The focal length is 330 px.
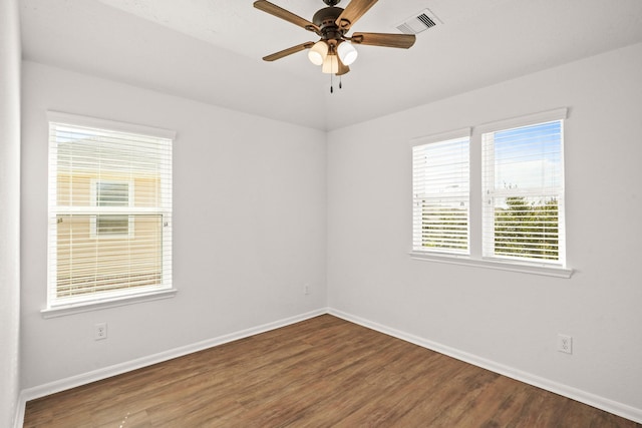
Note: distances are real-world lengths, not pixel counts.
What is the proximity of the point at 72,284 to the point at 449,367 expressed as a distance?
3374mm

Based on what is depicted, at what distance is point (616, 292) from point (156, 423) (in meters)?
3.38

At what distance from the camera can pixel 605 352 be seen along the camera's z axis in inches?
95.1

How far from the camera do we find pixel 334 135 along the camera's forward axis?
4555mm

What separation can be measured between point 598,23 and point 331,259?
3.53m

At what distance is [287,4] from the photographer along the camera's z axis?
2.34 metres

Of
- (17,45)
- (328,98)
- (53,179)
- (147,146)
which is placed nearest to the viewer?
(17,45)

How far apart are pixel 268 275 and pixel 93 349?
5.97 ft

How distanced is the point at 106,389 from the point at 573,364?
369 centimetres

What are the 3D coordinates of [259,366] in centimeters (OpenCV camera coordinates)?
(-57, 142, 304)

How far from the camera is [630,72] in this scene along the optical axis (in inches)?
91.5

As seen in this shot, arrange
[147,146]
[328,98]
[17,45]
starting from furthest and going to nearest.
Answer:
[328,98], [147,146], [17,45]

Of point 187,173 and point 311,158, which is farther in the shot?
point 311,158

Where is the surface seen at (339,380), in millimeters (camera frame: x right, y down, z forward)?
(159, 1424, 2795)

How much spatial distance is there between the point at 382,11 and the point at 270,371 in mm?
3084

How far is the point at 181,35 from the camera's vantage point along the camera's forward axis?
2.66 m

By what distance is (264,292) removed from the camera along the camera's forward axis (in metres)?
3.95

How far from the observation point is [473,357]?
3117mm

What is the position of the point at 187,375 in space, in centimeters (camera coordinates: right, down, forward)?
(-117, 141, 286)

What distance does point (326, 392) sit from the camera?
8.59 feet

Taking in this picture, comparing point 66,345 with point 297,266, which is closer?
point 66,345

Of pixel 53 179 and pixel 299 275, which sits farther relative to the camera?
pixel 299 275

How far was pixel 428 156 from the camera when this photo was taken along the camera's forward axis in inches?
141
